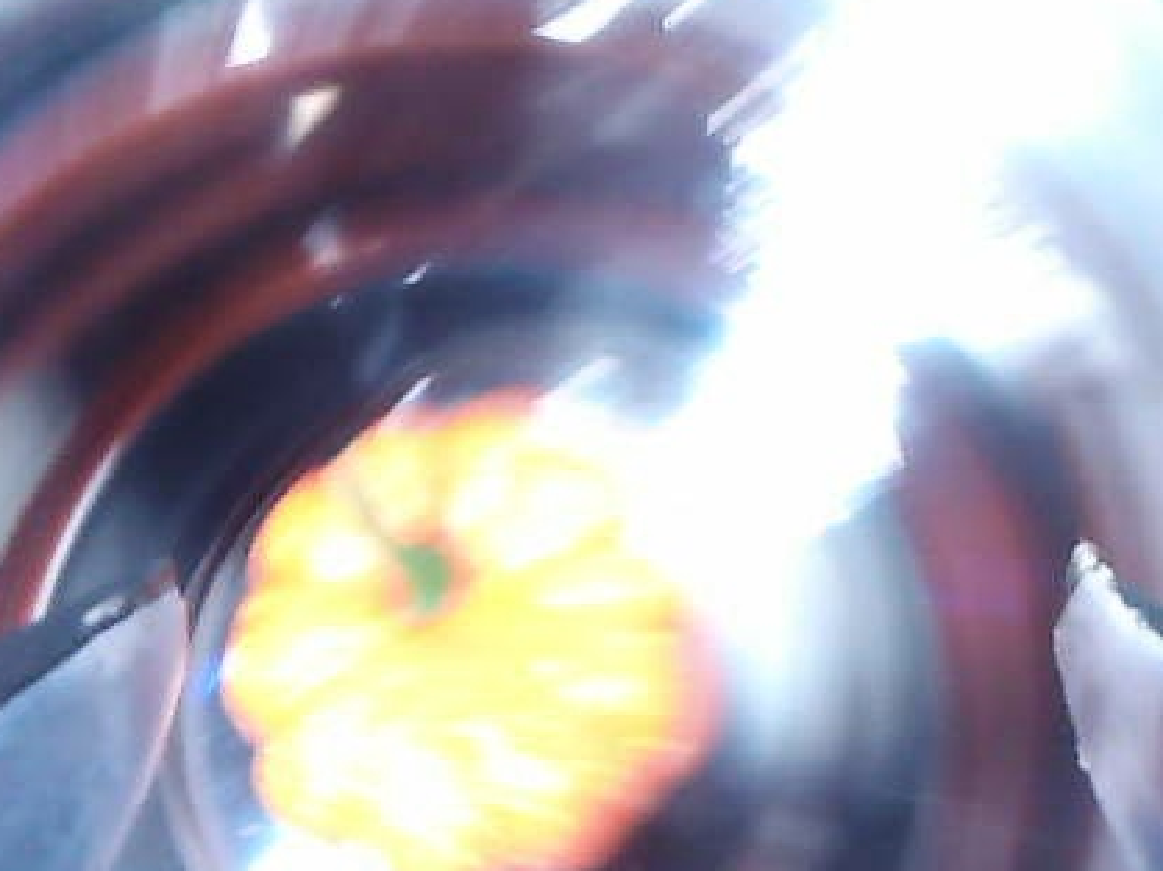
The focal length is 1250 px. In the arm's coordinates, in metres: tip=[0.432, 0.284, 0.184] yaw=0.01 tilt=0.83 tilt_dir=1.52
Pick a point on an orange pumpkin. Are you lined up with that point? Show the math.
Orange pumpkin: pixel (460, 655)
Spot straight below the gripper: (592, 707)
Error right in the image ≈ -0.020 m
Error up in the image ≈ 0.006 m
Image right, in the arm's axes = (cos(yaw), sin(yaw)) = (cos(0.01), sin(0.01)) = (1.000, 0.010)
Image up, in the arm's axes = (-sin(yaw), cos(yaw)) = (-0.010, 1.000)
Move = error right · image right + error up · image up = -0.020 · (1.000, 0.010) + 0.006 · (-0.010, 1.000) = (-0.020, 0.006) m
Goal = tip + move = (0.432, 0.284) + (-0.020, 0.006) = (0.412, 0.290) m
Distance to move = √((-0.020)² + 0.006²) = 0.021 m
Lined up (within 0.02 m)? 0.021 ≥ 0.02, so no
